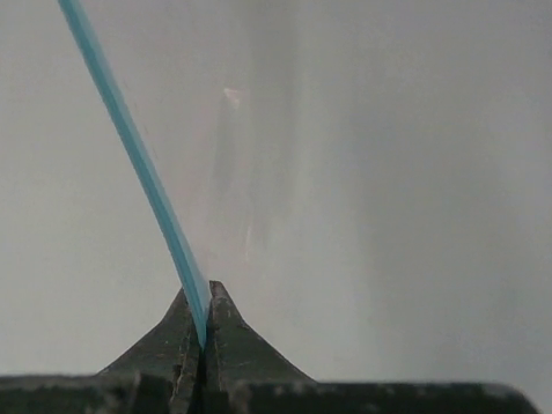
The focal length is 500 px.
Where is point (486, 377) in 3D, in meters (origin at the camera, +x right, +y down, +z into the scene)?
(0.159, 0.131, 0.397)

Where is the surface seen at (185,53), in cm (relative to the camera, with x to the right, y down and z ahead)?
(-8.5, -14.2, 46.2)

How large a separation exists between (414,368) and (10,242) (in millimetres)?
367

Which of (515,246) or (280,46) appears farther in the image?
(280,46)

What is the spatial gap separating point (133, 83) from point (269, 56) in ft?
0.42

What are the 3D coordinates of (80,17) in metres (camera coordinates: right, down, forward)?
(-0.192, -0.186, 0.476)

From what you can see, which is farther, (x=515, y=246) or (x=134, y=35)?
(x=134, y=35)

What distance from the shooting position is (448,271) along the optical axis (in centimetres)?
41.4

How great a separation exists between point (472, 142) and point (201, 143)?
0.23 meters

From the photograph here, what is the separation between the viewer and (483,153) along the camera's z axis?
432 mm

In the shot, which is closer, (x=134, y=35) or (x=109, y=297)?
(x=109, y=297)

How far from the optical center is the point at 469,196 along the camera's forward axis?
0.43 m

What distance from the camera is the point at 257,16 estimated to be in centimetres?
46.6

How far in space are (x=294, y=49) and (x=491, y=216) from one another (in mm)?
217

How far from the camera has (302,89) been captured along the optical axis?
1.476 ft

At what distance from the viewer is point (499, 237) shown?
41.8cm

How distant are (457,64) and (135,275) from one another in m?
0.33

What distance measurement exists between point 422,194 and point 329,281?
0.341 ft

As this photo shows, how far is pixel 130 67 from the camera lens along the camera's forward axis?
0.46 m

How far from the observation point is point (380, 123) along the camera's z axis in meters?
0.44

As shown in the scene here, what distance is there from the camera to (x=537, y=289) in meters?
0.41
